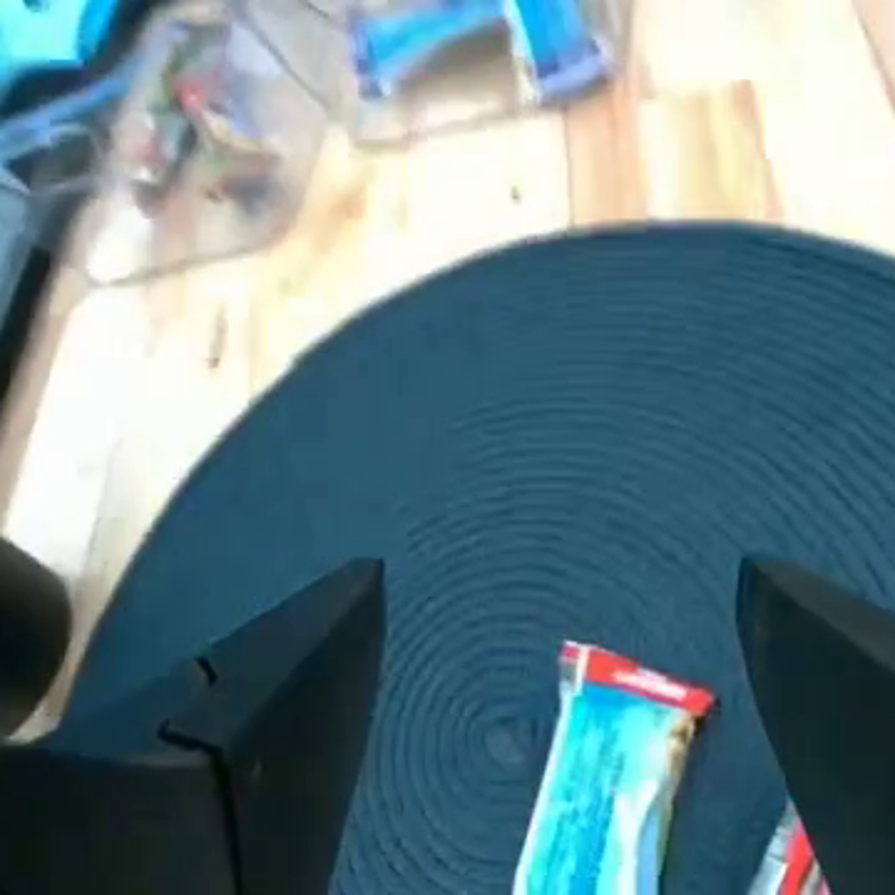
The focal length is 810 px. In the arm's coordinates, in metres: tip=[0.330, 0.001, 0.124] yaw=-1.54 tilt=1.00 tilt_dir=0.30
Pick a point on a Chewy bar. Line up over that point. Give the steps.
Chewy bar: pixel (627, 709)
Going straight down, the gripper lands at: (724, 787)
Gap right in the picture ≈ -0.020 m
Gap up in the picture ≈ 0.019 m
Picture right, in the arm's axes = (cos(yaw), sin(yaw)) = (cos(-1.54), sin(-1.54)) = (0.031, -1.000)
Picture up, in the arm's axes = (-sin(yaw), cos(yaw)) = (1.000, 0.031)
Move = gap right × picture right + gap up × picture up = -0.020 × (0.031, -1.000) + 0.019 × (1.000, 0.031) = (0.018, 0.021) m
Target = tip + move = (0.330, 0.001) + (0.018, 0.021) = (0.348, 0.022) m
Distance to move = √(0.018² + 0.021²) = 0.028 m
Lined up to begin with (within 0.02 m)? 0.028 ≥ 0.02, so no
